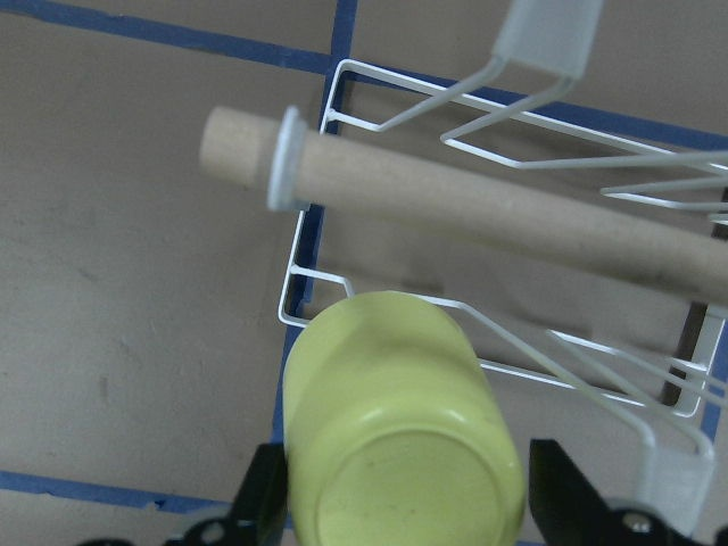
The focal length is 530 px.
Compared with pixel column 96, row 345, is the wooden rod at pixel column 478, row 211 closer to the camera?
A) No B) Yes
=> B
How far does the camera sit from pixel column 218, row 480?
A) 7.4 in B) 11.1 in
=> B
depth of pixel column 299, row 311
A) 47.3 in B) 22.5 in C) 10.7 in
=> C
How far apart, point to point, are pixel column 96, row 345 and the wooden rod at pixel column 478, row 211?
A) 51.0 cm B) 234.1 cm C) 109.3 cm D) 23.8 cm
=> D
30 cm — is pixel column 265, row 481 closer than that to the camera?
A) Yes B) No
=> A
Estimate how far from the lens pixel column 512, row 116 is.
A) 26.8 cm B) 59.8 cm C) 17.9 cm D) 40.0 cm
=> A
